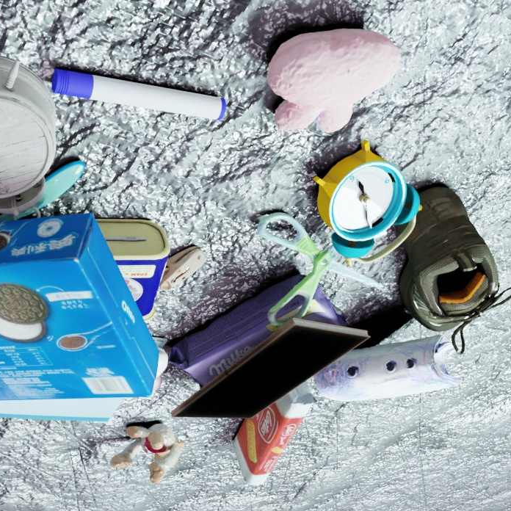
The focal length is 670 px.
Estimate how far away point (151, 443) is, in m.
0.909
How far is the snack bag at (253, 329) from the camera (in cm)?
80.0
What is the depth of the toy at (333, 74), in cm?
55.8
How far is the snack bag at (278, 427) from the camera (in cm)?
95.0
